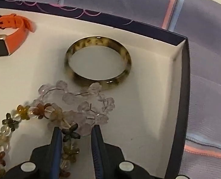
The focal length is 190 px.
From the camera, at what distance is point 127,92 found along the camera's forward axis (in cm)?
15.8

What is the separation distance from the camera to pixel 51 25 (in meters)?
0.193

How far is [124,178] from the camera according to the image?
0.075m

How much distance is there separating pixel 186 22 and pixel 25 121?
0.755ft

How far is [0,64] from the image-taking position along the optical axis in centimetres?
16.1

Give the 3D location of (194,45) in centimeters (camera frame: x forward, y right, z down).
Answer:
(20.6, 10.4, -5.2)

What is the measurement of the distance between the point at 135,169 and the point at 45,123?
0.274 ft

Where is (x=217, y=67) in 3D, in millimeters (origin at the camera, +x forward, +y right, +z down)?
(188, 126, -24)

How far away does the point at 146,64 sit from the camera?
18.0 centimetres

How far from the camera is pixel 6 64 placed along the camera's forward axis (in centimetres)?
16.2

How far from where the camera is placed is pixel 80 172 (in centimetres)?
11.6

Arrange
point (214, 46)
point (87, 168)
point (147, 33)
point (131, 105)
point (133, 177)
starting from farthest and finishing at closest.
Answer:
point (214, 46) > point (147, 33) > point (131, 105) > point (87, 168) > point (133, 177)

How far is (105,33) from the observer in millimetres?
186

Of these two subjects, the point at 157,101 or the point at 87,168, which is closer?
the point at 87,168

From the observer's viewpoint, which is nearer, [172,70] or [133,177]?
[133,177]

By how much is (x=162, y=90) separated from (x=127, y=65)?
3.9 cm

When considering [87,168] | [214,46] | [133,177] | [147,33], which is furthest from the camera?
[214,46]

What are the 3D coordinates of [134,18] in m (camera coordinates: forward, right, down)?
(0.250, 0.038, -0.101)

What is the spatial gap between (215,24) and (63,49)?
203 millimetres

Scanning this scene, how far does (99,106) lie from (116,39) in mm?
80

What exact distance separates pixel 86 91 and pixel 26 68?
0.218 ft

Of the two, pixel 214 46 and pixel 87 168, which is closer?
pixel 87 168

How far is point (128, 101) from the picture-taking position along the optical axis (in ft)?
0.503
